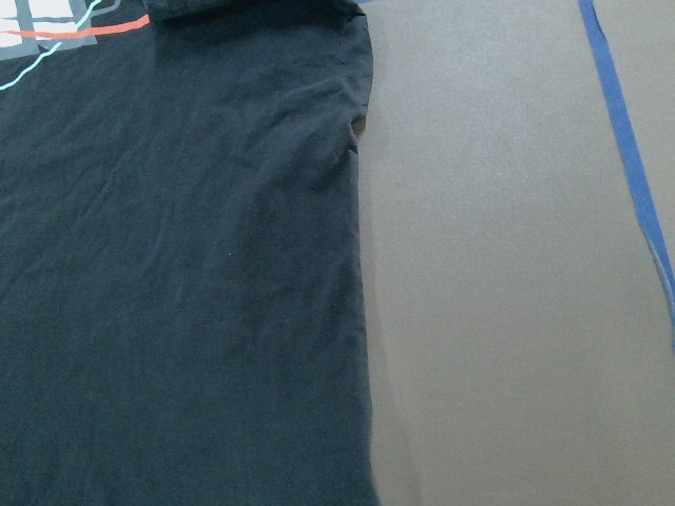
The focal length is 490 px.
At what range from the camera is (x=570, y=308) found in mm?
248

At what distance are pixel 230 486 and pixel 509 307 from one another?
17.2cm

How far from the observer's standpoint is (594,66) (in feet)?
0.95

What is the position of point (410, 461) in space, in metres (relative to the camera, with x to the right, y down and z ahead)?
(0.035, 0.104, 0.241)

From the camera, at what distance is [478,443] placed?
237 millimetres

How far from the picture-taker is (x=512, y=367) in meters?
0.24

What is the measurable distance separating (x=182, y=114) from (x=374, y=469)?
0.26m

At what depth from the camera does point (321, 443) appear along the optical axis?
24.7 cm

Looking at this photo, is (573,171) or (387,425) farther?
(573,171)

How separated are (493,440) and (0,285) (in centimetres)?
32.1

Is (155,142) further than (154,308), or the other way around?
(155,142)

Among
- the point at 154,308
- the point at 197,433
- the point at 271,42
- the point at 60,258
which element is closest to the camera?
the point at 197,433

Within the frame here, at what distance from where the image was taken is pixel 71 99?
1.205 feet

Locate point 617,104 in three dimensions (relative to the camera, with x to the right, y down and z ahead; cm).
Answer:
(15.9, -8.4, 27.8)

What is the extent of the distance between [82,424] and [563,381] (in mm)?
263

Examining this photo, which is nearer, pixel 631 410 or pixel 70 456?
pixel 631 410

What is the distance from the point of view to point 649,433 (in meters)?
0.22

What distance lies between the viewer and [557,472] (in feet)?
0.74

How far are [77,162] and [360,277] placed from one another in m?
0.22

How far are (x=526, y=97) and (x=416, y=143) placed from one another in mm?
71

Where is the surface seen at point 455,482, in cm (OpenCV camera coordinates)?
(5.6, 11.1, 23.4)

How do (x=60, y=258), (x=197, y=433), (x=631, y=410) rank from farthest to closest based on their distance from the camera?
(x=60, y=258), (x=197, y=433), (x=631, y=410)

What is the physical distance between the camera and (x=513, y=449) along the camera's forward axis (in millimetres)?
233
